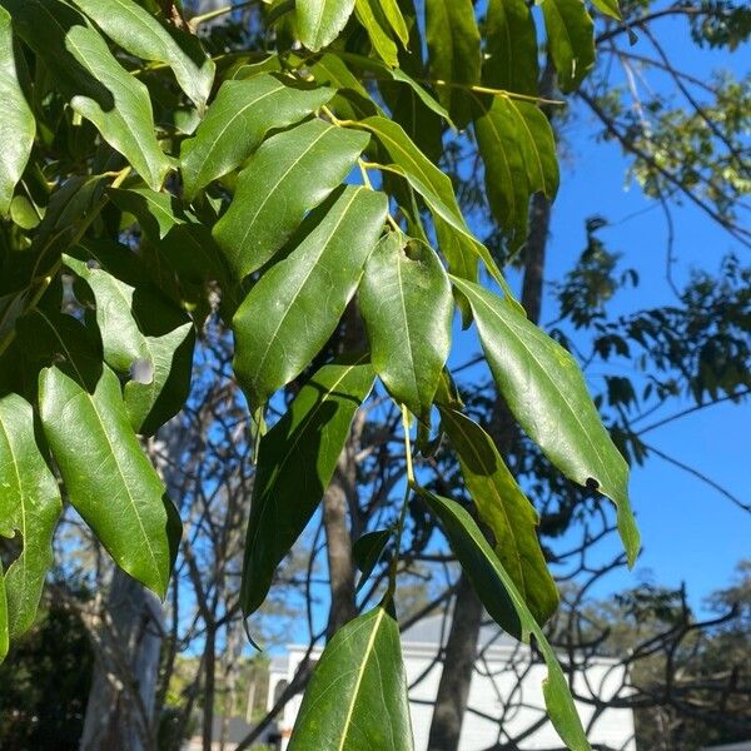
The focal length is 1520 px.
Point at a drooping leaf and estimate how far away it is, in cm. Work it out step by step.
Pixel: (551, 403)
Edges: (463, 280), (638, 546)
Size in the image = sqrt((638 - 463)^2 + (546 - 280)^2) = 318 px
True size ≈ 12.1 cm
Depth = focal length * true size / size in the image = 1520 * 12.1 / 318 = 57.8 cm
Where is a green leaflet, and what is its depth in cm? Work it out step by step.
Pixel: (107, 463)
Edges: (41, 313), (164, 593)
Size in the image = sqrt((164 - 41)^2 + (593 - 313)^2) = 306 px
True size ≈ 11.9 cm
Depth = focal length * true size / size in the image = 1520 * 11.9 / 306 = 59.1 cm
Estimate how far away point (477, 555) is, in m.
0.616
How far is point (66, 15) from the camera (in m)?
0.634
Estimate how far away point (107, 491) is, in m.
0.588
